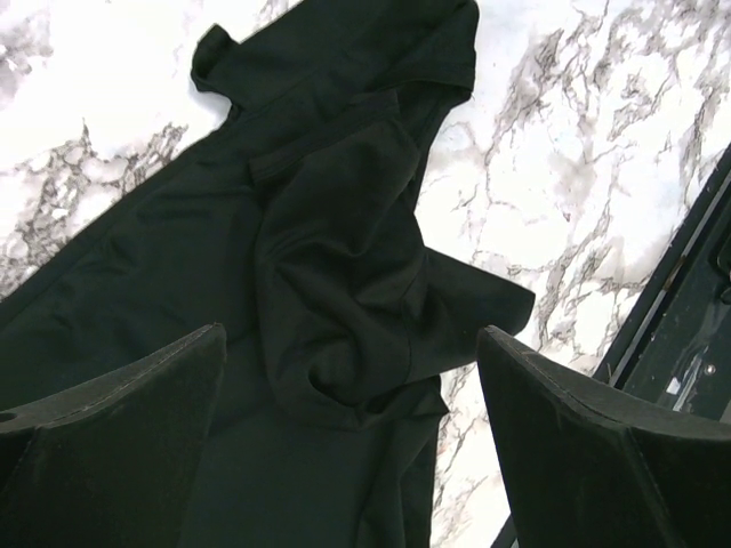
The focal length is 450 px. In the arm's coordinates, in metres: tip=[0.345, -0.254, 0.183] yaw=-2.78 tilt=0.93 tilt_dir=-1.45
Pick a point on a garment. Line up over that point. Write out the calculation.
Garment: at (278, 234)
Where the gripper would land: (295, 313)
Offset right in the picture: about -0.010 m
Offset up in the picture: about 0.047 m
Picture right, in the arm's axes = (cos(yaw), sin(yaw)) = (cos(-2.78), sin(-2.78)) = (-0.935, -0.354)
Picture up, in the arm's axes = (-sin(yaw), cos(yaw)) = (0.354, -0.935)
Move = offset right * picture right + offset up * picture up = -0.010 * (-0.935, -0.354) + 0.047 * (0.354, -0.935) = (0.026, -0.040) m
Goal = tip + move = (0.345, -0.254) + (0.026, -0.040) = (0.371, -0.294) m
Length of the move = sqrt(0.026^2 + (-0.040)^2) = 0.048 m
Lined up to begin with (within 0.02 m)? 0.048 >= 0.02, so no
